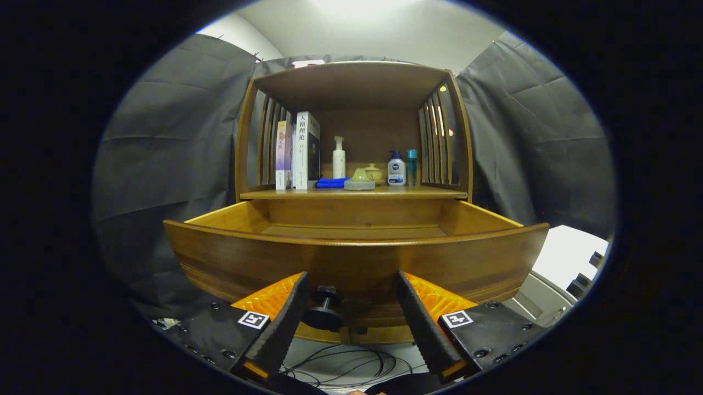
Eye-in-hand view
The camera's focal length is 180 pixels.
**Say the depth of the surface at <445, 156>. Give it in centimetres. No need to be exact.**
47

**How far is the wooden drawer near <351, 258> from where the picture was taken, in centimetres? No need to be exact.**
14

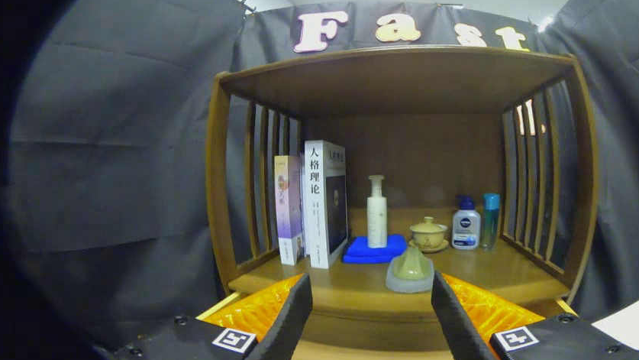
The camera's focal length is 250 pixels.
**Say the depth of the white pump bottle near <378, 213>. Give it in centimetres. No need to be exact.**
51

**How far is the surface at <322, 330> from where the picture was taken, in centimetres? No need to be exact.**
30

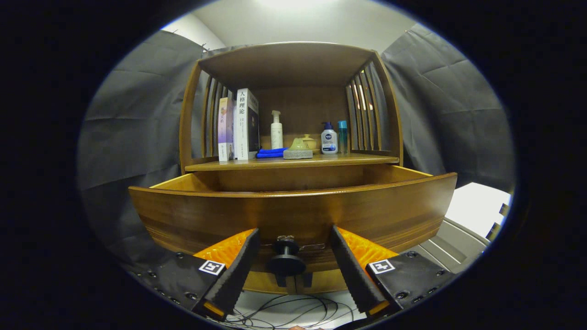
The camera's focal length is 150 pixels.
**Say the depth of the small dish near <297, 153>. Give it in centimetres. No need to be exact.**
35

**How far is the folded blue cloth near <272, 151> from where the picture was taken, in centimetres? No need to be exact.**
47

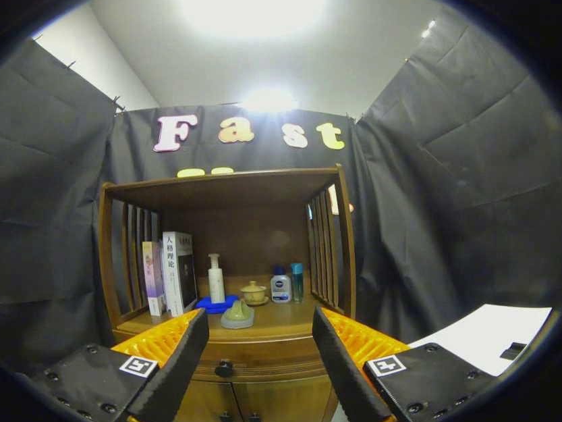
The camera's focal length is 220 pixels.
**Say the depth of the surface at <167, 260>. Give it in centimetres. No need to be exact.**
50

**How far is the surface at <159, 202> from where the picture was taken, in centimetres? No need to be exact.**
57

